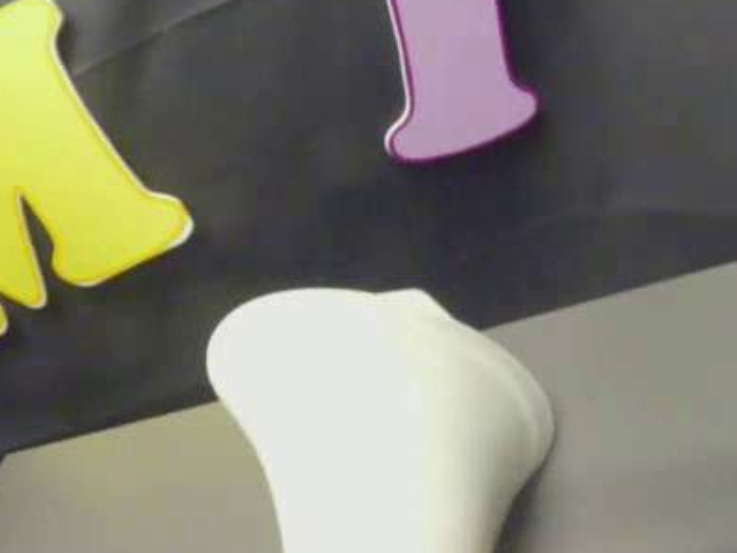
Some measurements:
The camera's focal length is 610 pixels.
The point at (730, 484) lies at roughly 14 cm from the camera.
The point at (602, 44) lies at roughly 49 cm from the camera.
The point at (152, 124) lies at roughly 50 cm from the camera.
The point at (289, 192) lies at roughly 55 cm from the camera.
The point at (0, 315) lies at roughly 57 cm from the camera.
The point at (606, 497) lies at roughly 16 cm from the camera.
